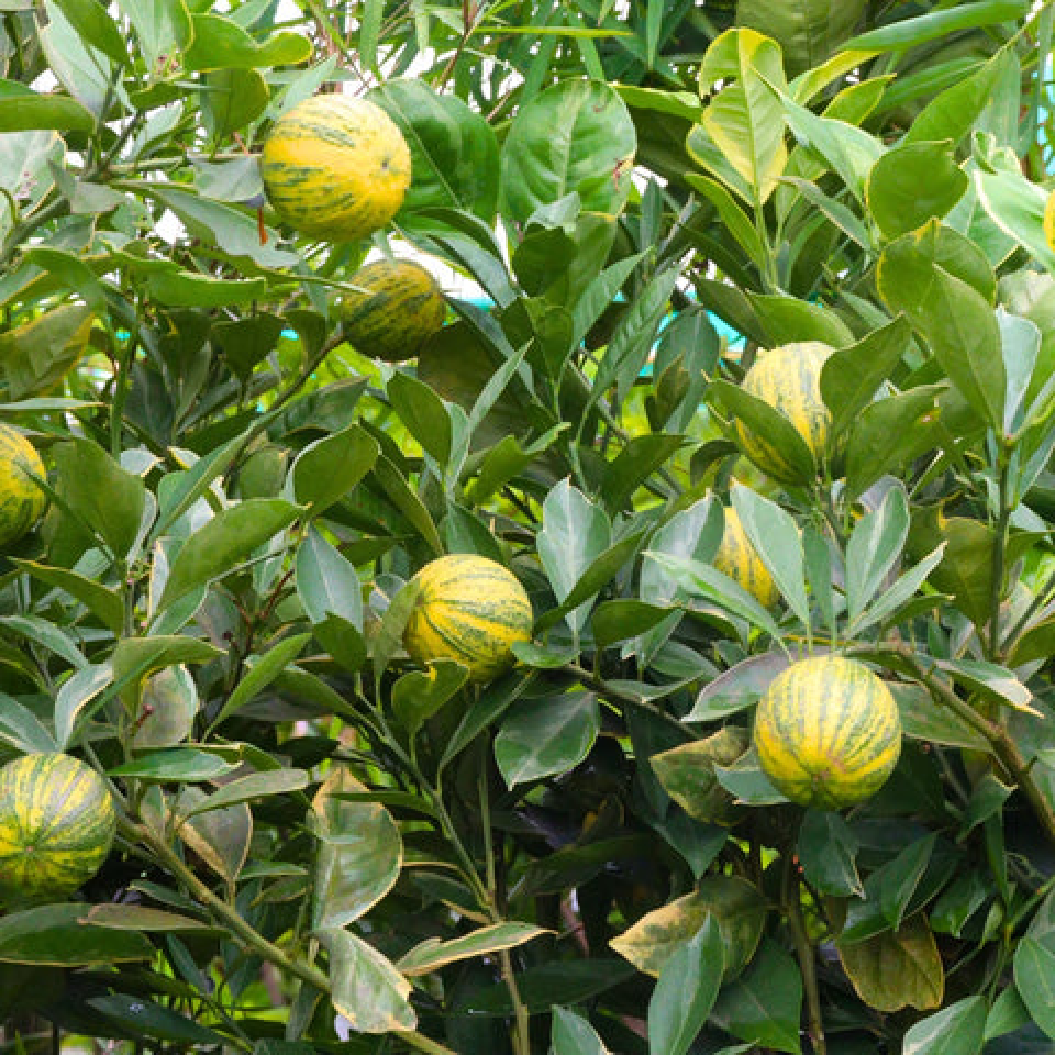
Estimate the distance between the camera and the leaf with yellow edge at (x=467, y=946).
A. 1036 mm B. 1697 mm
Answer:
A
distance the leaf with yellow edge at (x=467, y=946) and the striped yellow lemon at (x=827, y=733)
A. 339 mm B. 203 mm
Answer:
B
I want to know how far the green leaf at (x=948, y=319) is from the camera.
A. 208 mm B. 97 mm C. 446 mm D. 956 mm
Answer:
D
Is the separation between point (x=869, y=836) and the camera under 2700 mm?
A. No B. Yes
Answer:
B
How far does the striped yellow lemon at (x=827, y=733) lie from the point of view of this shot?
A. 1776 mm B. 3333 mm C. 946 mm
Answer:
C
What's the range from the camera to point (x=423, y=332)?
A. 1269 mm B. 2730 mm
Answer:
A
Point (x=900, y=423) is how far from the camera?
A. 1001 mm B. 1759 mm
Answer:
A
